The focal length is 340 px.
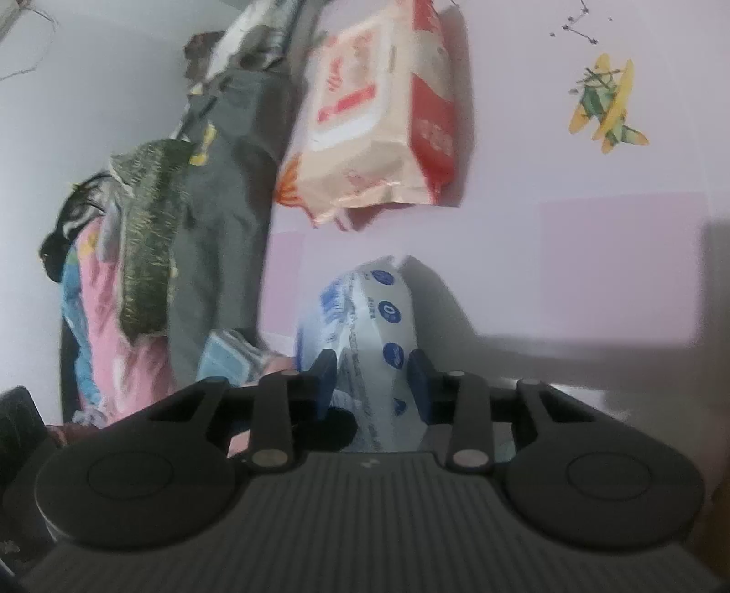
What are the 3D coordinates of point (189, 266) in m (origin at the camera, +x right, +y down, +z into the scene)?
(-0.197, -0.011, 0.333)

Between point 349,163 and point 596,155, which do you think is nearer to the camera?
point 596,155

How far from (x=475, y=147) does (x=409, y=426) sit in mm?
164

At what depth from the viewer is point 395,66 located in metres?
0.18

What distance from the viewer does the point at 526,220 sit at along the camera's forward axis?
0.549 ft

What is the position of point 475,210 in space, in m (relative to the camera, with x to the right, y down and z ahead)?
(0.062, -0.039, 0.190)

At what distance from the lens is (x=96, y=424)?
2.938ft

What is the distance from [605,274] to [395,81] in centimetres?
16.0

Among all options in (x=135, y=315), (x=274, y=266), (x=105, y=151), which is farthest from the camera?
(x=105, y=151)

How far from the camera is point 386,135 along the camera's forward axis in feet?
0.59

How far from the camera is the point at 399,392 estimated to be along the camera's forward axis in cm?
12.8

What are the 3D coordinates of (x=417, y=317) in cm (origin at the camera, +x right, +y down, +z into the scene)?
(2.9, 2.5, 20.9)

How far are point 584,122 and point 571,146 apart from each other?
17 millimetres

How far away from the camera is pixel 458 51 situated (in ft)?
0.69

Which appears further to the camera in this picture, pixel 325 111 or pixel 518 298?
pixel 325 111

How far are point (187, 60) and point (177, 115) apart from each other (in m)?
0.53

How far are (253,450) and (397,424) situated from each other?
81 mm

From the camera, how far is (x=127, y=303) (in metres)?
0.43

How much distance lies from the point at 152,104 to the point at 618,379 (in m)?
3.06

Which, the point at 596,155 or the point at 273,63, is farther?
the point at 273,63

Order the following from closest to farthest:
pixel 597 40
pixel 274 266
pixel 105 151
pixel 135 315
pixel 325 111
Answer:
pixel 597 40 → pixel 325 111 → pixel 274 266 → pixel 135 315 → pixel 105 151

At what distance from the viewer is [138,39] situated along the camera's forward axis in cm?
180.2

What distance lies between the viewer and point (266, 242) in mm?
329
